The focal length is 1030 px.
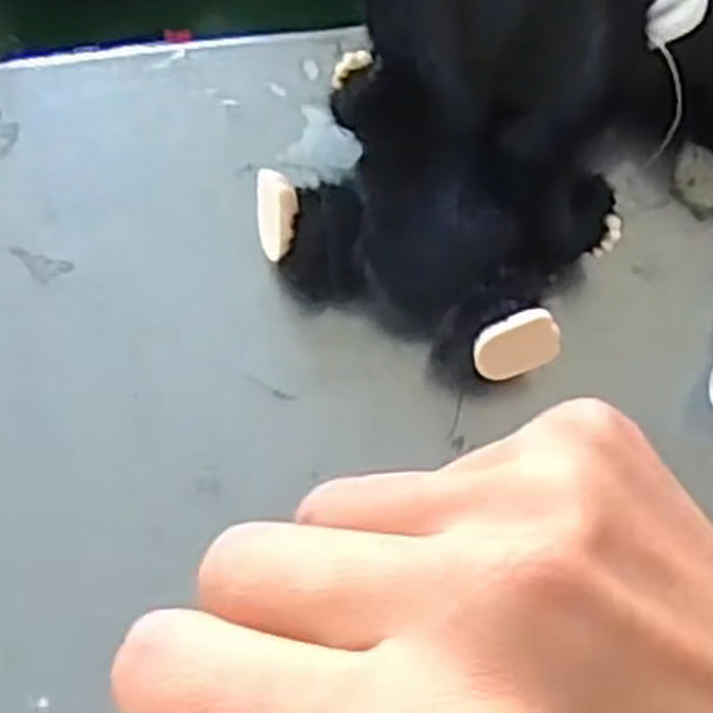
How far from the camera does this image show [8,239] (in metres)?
0.335

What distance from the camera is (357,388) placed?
0.325m

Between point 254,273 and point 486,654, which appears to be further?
point 254,273

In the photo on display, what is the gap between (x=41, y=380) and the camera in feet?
1.059

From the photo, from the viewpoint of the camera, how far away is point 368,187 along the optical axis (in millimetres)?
317

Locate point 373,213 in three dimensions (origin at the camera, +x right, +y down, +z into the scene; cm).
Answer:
(0.6, -4.1, 31.3)

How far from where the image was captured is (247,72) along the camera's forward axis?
0.350m

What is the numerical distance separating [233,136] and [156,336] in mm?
69

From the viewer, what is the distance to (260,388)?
0.322 meters

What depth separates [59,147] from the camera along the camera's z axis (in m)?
0.343

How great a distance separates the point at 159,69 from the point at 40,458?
0.422 feet

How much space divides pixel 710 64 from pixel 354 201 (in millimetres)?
120

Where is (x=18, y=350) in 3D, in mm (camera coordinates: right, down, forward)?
(-100, 0, 325)

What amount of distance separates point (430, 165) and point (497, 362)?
0.061m

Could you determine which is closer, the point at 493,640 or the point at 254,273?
the point at 493,640

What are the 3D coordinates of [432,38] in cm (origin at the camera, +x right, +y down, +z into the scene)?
(2.3, -9.0, 31.0)

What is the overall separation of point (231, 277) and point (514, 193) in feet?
0.298

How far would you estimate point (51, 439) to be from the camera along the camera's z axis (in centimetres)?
31.7

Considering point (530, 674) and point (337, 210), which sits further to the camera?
point (337, 210)

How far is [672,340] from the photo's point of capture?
329mm

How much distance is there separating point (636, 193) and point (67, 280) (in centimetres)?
18.4
